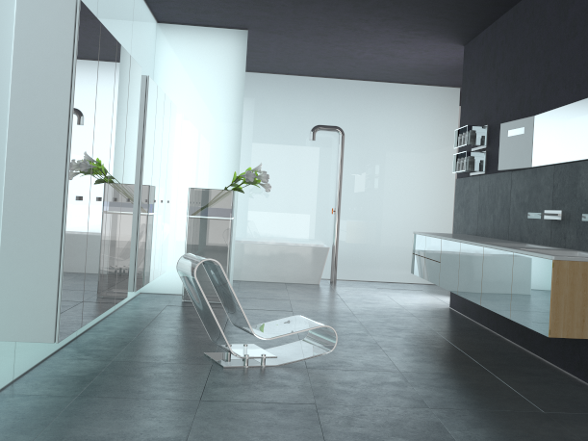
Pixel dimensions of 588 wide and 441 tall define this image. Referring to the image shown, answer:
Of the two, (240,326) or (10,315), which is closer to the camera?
(10,315)

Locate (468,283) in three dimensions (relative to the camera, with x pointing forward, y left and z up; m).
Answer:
(8.11, -1.67, -0.61)

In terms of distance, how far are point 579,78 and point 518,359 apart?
8.78 ft

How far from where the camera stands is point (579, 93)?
741cm

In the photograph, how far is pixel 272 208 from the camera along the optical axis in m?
15.9

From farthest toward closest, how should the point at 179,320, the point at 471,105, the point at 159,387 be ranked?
the point at 471,105, the point at 179,320, the point at 159,387

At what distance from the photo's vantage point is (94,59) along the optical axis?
6133 millimetres

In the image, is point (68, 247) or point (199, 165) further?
point (199, 165)

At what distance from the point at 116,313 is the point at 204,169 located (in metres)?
2.92

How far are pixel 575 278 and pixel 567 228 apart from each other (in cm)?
186

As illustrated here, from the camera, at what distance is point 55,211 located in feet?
18.4

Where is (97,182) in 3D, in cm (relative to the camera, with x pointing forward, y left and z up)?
(653, 147, 29)

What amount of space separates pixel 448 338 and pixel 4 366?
4.86m

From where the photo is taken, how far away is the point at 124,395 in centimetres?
582

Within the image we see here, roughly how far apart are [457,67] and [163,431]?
34.0ft

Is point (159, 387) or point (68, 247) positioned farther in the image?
point (159, 387)

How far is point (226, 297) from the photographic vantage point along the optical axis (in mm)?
7197

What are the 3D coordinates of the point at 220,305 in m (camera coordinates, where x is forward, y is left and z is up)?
(11.08, 0.93, -1.09)

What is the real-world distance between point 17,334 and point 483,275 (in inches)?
156

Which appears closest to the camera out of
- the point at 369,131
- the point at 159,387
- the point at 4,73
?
the point at 4,73

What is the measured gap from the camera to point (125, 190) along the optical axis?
308 inches

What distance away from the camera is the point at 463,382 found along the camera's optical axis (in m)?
6.74

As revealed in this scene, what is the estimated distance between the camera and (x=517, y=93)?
9.35 metres
